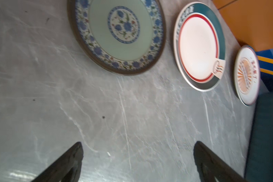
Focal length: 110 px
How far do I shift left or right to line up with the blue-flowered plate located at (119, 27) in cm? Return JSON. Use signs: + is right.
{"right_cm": -2.9}
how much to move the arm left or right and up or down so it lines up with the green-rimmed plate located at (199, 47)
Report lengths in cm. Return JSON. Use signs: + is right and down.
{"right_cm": 14.5, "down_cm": -3.6}
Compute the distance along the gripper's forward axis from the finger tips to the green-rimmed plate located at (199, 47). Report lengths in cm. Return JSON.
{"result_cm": 21.3}
